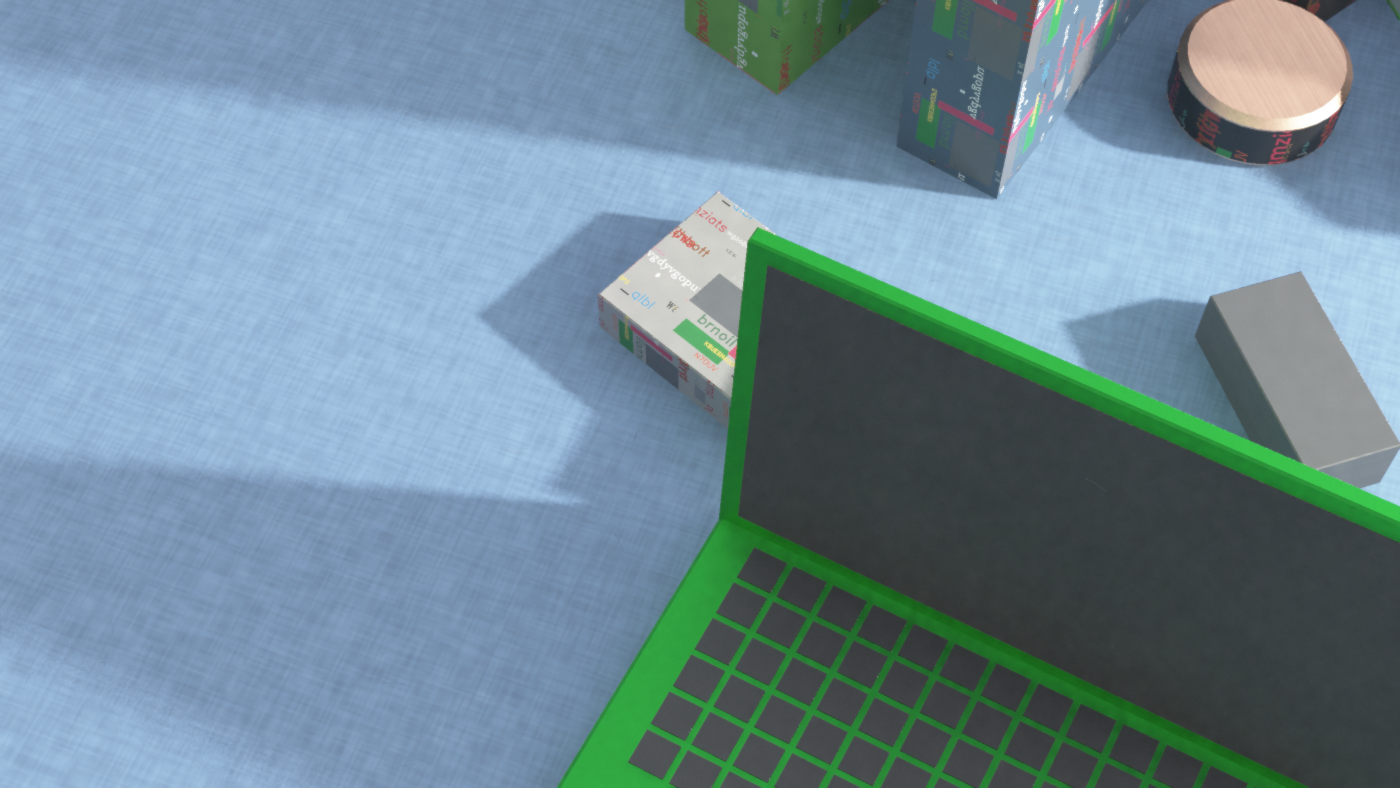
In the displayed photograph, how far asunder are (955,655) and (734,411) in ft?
0.464

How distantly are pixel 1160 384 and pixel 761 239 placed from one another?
280mm

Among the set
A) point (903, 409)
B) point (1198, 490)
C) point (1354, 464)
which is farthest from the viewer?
point (1354, 464)

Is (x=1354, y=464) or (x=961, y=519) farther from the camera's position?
(x=1354, y=464)

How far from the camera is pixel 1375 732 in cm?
77.2

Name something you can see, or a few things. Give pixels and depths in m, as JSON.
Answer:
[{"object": "can", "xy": [1259, 81], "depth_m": 0.992}]

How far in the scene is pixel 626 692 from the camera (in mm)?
849

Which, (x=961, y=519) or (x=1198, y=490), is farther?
(x=961, y=519)

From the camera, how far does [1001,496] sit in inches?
30.70

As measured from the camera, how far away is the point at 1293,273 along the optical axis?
934mm

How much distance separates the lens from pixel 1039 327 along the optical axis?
3.146 feet

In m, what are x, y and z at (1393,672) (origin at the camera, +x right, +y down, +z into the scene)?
(0.251, 0.101, 0.741)

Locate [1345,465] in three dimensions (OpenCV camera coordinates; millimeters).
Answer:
(279, 31, 886)

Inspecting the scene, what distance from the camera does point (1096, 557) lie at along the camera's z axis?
778 mm

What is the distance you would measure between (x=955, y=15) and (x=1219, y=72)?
16.0 centimetres

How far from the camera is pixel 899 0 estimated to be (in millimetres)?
1065

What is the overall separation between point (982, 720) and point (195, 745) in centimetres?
32.5

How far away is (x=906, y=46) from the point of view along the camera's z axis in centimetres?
104.9
